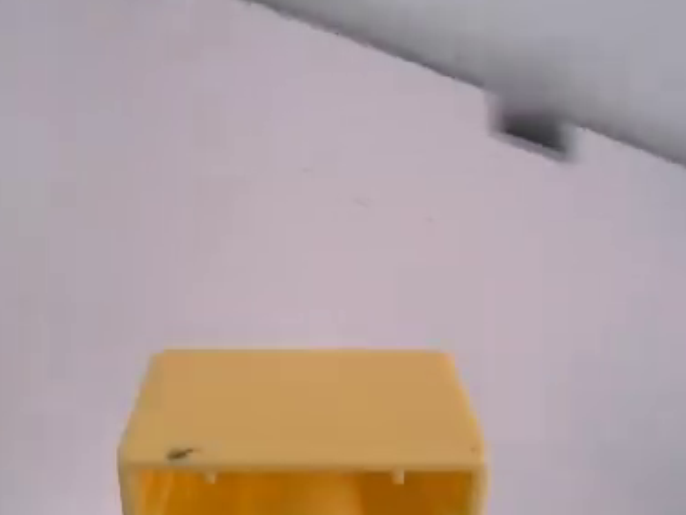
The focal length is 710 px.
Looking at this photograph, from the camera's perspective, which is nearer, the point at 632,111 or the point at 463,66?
the point at 463,66

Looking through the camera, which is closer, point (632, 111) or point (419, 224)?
point (419, 224)

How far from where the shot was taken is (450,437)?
0.06m

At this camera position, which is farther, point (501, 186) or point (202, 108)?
point (501, 186)

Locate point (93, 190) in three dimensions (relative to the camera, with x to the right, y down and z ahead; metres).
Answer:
(-0.109, -0.029, 0.308)

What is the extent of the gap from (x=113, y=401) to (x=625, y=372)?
328mm

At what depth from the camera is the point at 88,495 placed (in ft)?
0.88

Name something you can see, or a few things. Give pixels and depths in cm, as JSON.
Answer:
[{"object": "yellow block", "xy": [308, 404], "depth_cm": 6.4}]

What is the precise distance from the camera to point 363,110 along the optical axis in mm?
408

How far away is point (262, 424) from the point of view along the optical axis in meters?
0.06

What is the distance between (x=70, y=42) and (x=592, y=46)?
306 mm

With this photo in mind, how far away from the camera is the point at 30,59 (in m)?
0.31

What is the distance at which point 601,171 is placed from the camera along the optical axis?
0.51 metres

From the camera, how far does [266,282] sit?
1.120 feet

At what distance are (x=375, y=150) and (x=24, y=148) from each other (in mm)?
186

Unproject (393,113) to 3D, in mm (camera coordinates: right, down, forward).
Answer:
(28, -81, 420)

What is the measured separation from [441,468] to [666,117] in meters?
0.54

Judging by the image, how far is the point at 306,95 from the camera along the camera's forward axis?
1.275 ft
